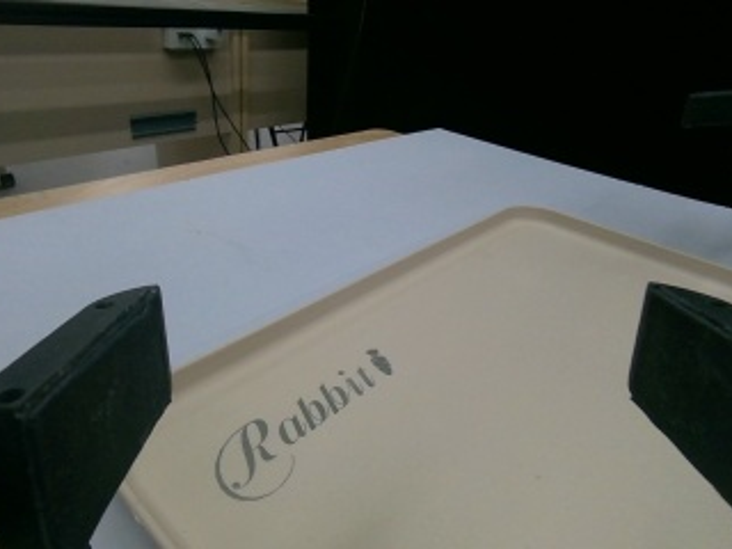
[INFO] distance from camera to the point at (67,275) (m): 0.283
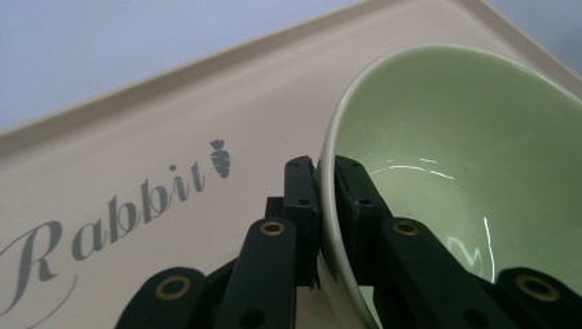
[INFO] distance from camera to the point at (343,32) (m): 0.202
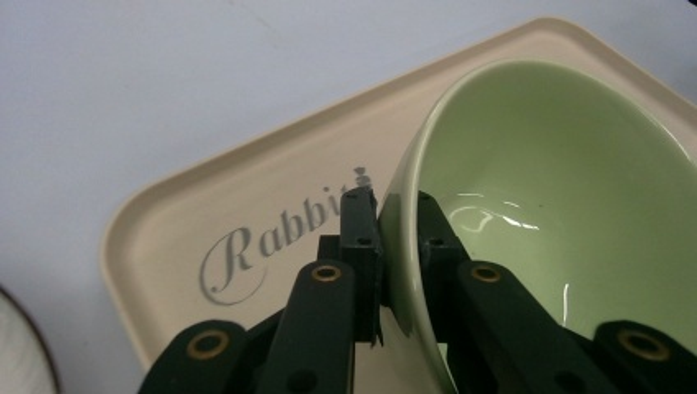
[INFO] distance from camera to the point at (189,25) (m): 0.243
